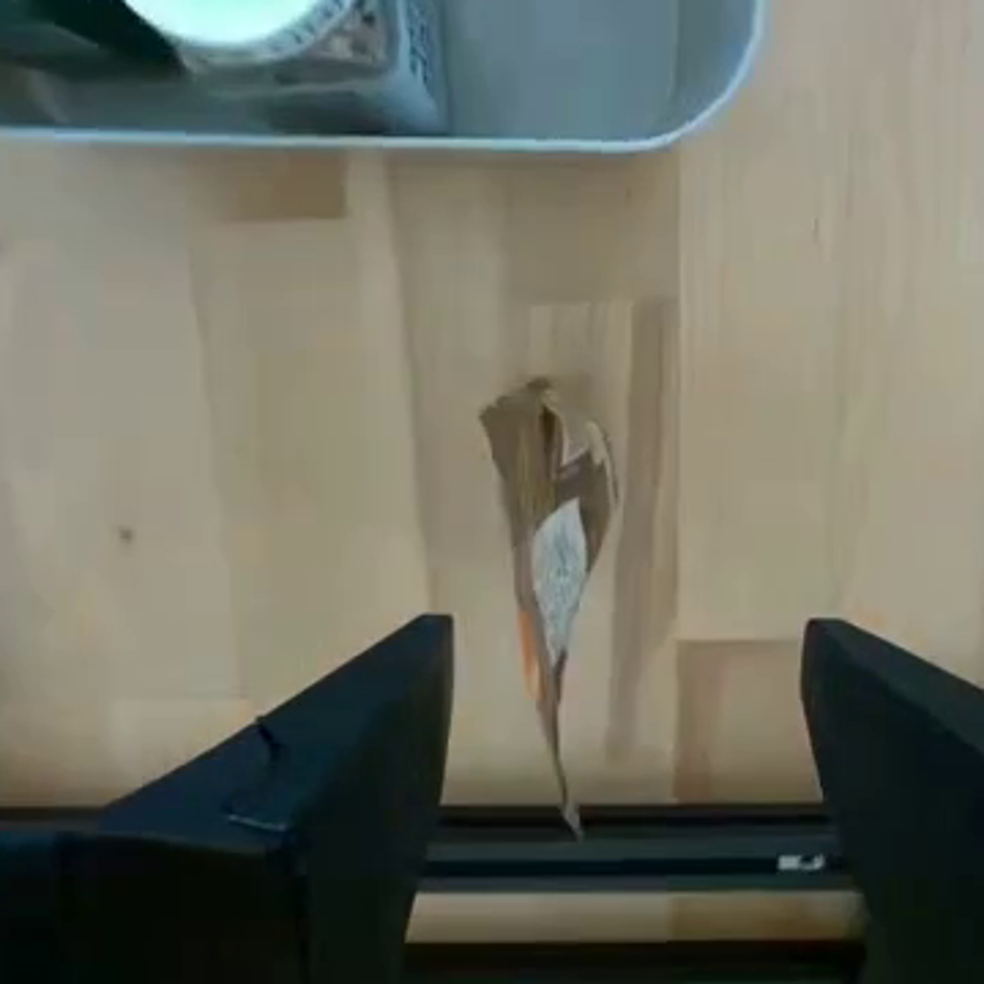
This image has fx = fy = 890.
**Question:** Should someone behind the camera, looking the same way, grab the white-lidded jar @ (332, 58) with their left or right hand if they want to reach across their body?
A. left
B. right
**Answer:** B. right

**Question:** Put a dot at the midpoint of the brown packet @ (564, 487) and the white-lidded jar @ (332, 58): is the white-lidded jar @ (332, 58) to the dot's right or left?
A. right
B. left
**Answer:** B. left

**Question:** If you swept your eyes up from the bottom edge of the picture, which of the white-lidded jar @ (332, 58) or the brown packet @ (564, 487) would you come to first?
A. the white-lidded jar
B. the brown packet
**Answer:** B. the brown packet

